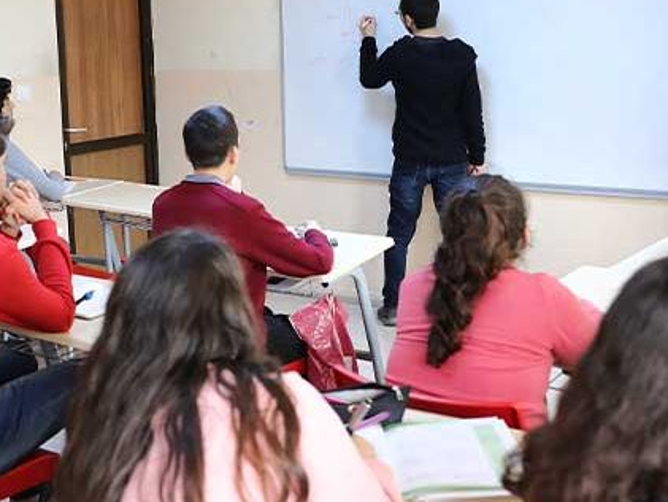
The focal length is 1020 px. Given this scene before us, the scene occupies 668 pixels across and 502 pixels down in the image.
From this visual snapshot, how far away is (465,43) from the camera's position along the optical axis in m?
4.95

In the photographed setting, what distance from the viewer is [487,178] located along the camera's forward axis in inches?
92.1

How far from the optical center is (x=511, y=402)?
198 cm

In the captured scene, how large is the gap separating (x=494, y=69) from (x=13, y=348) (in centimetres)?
291

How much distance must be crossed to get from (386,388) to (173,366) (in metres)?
0.75

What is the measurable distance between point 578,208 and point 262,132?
1811 millimetres

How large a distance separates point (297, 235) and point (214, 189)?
0.52 m

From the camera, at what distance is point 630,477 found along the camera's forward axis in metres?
1.14

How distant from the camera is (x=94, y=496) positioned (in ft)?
3.94

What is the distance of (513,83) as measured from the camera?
502cm

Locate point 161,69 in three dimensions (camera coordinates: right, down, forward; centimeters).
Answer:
(-105, -110, 606)

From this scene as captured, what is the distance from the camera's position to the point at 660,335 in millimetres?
1159

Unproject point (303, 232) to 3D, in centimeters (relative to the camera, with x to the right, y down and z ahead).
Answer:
(-10, -6, 340)

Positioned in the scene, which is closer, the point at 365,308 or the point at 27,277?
the point at 27,277

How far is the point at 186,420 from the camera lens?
1.20m

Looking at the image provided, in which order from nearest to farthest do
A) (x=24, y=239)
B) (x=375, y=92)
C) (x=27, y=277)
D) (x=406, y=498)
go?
(x=406, y=498)
(x=27, y=277)
(x=24, y=239)
(x=375, y=92)

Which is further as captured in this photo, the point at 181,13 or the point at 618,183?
the point at 181,13

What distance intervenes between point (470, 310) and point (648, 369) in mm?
977

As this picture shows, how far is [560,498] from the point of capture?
118cm

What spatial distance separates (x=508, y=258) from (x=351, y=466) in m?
0.97

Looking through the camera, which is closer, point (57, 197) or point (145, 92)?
point (57, 197)

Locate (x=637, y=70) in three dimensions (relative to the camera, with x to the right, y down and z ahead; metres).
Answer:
(1.34, -0.81, 4.71)

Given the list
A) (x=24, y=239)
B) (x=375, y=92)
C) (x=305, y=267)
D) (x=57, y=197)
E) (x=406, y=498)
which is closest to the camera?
(x=406, y=498)
